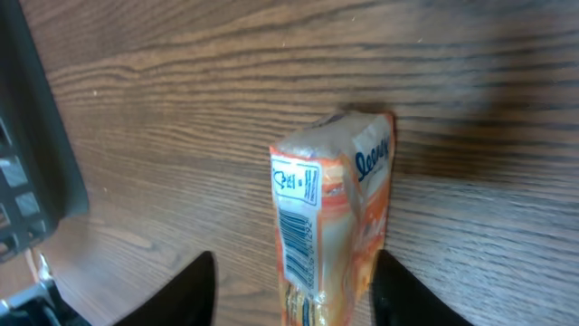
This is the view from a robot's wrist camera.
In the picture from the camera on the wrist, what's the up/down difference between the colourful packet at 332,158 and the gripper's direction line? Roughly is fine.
4 cm up
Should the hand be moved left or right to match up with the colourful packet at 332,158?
right
